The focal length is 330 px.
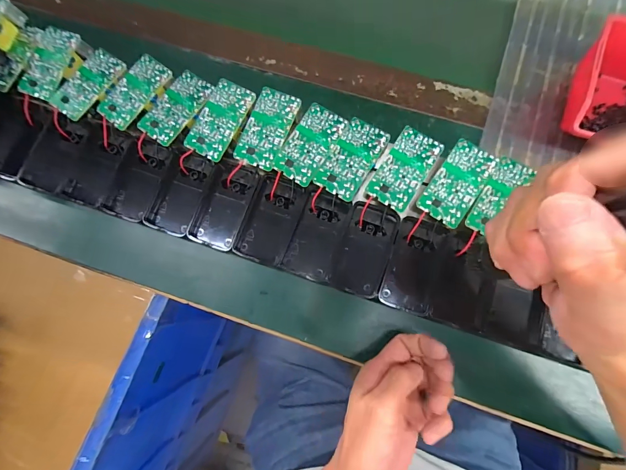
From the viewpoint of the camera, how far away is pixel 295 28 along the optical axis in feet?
1.308

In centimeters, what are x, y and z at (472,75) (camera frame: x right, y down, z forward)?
(19.8, -19.7, 40.4)

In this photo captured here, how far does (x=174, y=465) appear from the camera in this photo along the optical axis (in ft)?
2.177

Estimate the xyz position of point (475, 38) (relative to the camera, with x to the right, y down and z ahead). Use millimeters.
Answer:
(201, -243, 403)

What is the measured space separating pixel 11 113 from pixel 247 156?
25.5 cm

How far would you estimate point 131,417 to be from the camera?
40.6cm

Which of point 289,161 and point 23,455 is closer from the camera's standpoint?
point 289,161

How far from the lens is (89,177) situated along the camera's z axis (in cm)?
31.8

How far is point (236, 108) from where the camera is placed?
0.306m

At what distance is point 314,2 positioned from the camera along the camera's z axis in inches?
15.67

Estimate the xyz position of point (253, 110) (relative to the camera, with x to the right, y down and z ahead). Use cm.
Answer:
(-5.6, -11.8, 30.8)

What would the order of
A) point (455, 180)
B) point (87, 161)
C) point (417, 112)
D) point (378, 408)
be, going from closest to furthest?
point (378, 408) → point (455, 180) → point (87, 161) → point (417, 112)

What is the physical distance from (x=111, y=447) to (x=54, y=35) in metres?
0.451

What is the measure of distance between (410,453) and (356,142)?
280 millimetres

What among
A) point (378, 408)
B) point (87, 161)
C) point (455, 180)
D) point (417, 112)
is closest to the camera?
point (378, 408)

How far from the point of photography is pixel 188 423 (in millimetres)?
665

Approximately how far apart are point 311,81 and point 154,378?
446 mm

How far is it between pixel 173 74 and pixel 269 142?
11.7 cm

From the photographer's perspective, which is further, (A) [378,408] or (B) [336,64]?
(B) [336,64]

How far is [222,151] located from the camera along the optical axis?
1.000 ft

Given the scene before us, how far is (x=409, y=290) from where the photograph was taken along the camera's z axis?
297mm

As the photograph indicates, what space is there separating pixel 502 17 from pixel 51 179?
53.5 cm

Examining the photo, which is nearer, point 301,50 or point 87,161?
point 87,161
